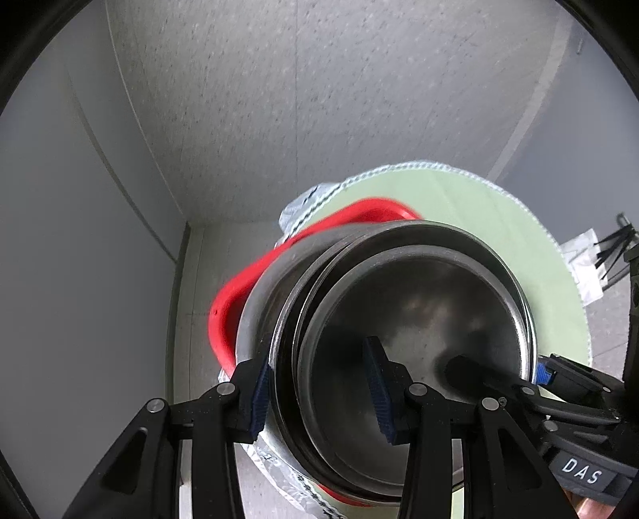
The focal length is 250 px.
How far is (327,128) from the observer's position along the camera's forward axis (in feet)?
2.885

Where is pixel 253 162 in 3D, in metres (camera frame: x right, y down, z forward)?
(-0.315, -0.512, 1.013)

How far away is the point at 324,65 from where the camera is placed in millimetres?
635

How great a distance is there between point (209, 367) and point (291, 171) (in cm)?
103.0

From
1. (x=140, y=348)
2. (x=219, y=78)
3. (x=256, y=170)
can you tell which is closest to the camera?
(x=219, y=78)

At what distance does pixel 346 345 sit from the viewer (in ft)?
0.416

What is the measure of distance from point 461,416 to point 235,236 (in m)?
1.452

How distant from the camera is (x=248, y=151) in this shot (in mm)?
955

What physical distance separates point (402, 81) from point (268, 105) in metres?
0.523

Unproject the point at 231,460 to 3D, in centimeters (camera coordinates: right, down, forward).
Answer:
(-2.5, 5.2, 5.1)

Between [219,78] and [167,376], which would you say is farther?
[167,376]

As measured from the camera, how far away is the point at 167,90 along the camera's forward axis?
62.3 cm

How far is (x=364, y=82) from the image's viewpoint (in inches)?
27.46

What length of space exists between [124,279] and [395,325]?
104.7 cm

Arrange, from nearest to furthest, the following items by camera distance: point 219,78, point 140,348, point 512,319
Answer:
point 512,319 < point 219,78 < point 140,348

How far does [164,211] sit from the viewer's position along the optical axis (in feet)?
3.477

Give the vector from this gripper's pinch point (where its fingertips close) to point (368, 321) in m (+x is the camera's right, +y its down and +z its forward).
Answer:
(0.025, -0.009, 0.001)

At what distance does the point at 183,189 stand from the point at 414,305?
1.326 meters

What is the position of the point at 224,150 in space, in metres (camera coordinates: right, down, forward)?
(-0.436, -0.552, 0.935)

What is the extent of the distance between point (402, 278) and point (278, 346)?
0.239 feet

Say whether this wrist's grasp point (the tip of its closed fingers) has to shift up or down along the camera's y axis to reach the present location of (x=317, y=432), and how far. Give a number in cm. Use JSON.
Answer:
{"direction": "down", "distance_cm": 3.9}

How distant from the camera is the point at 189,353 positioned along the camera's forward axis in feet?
3.609

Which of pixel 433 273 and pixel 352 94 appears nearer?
pixel 433 273

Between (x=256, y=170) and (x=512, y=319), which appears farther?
(x=256, y=170)

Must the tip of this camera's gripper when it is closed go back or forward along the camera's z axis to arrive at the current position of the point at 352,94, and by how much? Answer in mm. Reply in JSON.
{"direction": "forward", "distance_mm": 614}

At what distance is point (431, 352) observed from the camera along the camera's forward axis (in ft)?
0.442

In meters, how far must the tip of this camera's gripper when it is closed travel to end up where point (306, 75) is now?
0.920
